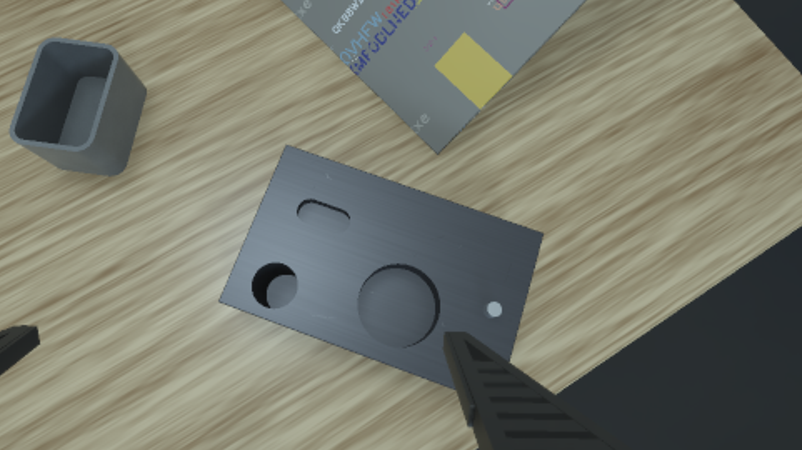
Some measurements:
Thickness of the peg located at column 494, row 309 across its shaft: 7 mm
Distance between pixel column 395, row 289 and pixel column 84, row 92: 233 mm
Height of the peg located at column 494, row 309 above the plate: 8 mm
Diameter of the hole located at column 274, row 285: 23 mm
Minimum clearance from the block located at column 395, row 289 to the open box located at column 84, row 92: 99 mm
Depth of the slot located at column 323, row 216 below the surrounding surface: 7 mm
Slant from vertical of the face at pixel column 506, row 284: 90°
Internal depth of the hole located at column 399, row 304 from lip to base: 15 mm
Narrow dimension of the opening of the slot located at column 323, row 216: 13 mm
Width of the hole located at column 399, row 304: 41 mm
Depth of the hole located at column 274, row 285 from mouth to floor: 43 mm
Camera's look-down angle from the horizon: 75°
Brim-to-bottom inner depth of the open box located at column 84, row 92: 37 mm
